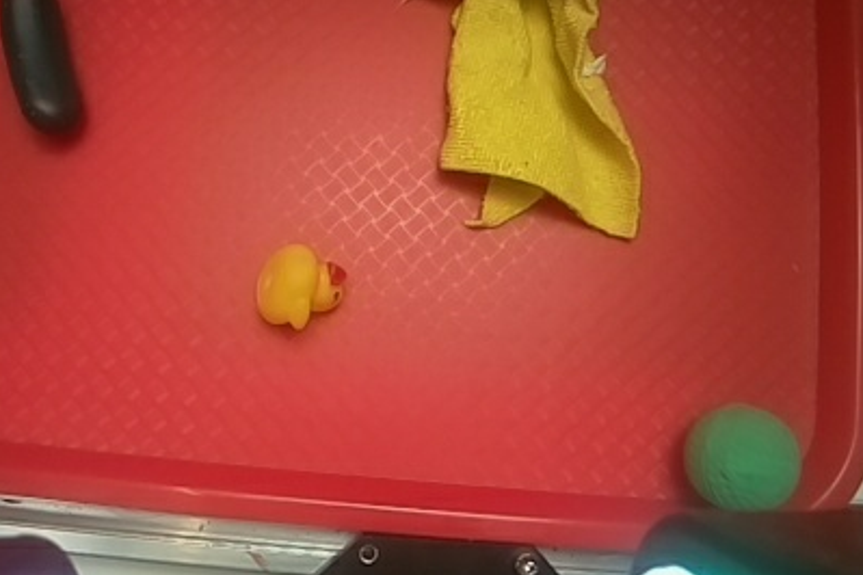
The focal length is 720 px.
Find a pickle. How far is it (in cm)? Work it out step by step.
Location: (40, 48)
Edge pixels: (7, 61), (69, 47)
Apparent size = √((69 - 7)² + (61 - 47)²) = 64 px
True size ≈ 2.6 cm
Distance from the camera = focal length × true size / apparent size = 720 × 2.6 / 64 = 29.2 cm
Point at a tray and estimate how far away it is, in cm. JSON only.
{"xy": [334, 493], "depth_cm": 28.8}
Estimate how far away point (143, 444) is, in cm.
29.9
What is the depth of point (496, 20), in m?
0.300
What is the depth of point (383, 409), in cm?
29.7
